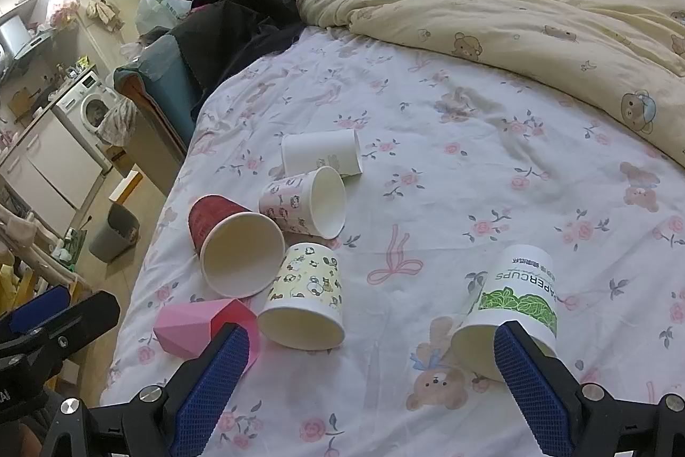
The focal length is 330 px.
Nudge the yellow cartoon cup at (x=303, y=309) a little leftward in the picture: are the green-printed cup at (x=518, y=290) and the yellow cartoon cup at (x=303, y=309) then further apart or closer together?

further apart

Copying the photo's arrangement of the green-printed cup at (x=518, y=290) and the yellow cartoon cup at (x=303, y=309) onto a shelf, which side would the green-printed cup at (x=518, y=290) occupy, right or left?

right

